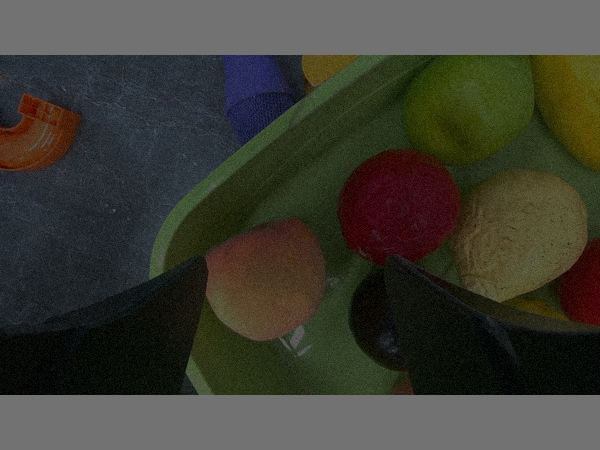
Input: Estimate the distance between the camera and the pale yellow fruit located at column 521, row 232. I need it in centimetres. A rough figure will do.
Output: 17
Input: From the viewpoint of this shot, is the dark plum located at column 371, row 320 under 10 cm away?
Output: Nope
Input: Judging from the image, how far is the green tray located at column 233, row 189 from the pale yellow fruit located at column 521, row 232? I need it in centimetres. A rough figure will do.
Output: 17
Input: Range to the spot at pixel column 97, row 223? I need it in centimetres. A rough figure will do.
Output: 25
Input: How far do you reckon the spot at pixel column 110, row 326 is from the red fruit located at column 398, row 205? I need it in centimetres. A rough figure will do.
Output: 14
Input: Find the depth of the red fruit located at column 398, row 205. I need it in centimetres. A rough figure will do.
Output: 17
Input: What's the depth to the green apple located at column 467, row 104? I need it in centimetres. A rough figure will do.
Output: 17
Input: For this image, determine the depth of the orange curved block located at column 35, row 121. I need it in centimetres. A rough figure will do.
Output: 23
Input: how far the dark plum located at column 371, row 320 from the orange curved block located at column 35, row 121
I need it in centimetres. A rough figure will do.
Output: 28
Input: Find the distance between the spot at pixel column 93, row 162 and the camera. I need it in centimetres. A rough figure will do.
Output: 24
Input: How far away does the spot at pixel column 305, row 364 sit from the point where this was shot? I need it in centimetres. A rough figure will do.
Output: 25
